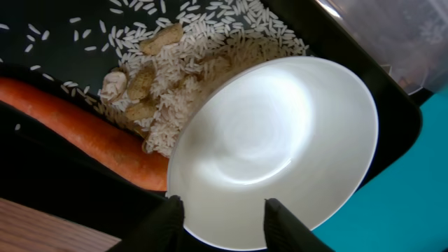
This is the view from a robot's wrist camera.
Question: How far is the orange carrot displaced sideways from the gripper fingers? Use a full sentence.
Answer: Centering the tool tip on the orange carrot calls for a sideways translation of 3.4 in to the left.

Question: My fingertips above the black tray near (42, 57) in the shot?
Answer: No.

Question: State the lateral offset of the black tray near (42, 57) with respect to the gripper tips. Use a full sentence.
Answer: Seen from the wrist camera, the black tray is offset from the fingertips by 4.4 in to the left.

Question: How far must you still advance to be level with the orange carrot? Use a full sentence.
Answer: Looking down the gripper's axis, the fingertips are behind the orange carrot by 2.1 in.

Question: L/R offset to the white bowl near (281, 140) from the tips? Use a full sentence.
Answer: The TCP must translate sideways to align with the white bowl, by 1.6 in to the right.

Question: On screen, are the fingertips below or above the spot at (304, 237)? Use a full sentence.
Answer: The fingertips appear above the spot at (304, 237) in the frame.

